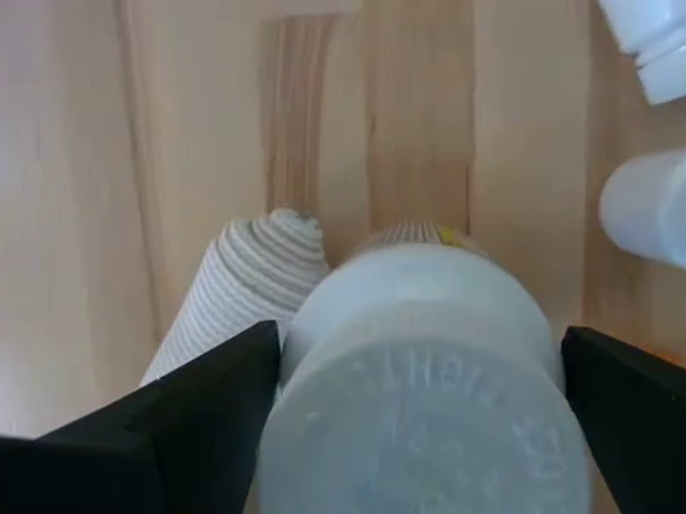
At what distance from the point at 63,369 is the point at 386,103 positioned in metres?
0.18

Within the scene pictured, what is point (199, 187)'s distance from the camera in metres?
0.19

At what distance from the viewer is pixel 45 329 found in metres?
0.21

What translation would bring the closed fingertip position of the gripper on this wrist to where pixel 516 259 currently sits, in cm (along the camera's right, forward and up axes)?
(4.8, 6.6, 1.9)

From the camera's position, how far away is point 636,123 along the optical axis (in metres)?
0.16

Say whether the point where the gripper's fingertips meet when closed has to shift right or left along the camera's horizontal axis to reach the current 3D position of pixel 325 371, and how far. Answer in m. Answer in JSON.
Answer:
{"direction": "left", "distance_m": 0.021}

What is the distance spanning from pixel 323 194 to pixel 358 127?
0.03m

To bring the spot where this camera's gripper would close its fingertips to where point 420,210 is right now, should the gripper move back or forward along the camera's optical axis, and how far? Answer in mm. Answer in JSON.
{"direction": "forward", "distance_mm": 69}

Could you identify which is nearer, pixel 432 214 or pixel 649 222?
pixel 649 222

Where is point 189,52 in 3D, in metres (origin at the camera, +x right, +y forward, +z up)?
(-0.059, 0.183, 0.079)

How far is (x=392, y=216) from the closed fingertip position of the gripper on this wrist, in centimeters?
7.9

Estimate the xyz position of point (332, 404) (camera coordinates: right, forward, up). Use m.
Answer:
(-0.001, 0.065, -0.021)

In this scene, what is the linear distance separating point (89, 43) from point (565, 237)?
0.20m

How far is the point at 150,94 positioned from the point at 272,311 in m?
0.11

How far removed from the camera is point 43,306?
0.688 ft

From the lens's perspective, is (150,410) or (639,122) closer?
(150,410)

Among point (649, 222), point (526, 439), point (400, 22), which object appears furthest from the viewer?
point (400, 22)

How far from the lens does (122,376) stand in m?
0.21

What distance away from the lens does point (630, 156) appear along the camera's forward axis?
162mm

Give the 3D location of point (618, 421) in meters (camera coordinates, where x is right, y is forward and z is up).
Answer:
(0.050, 0.080, -0.030)

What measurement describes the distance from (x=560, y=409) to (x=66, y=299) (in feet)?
0.68

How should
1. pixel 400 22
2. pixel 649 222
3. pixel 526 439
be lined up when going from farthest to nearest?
pixel 400 22
pixel 649 222
pixel 526 439

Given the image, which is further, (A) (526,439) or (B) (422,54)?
(B) (422,54)

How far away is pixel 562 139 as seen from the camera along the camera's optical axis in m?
0.17

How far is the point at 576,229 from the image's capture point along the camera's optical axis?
16.8 cm

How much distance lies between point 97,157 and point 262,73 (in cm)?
7.6

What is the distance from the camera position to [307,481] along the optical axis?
6.5cm
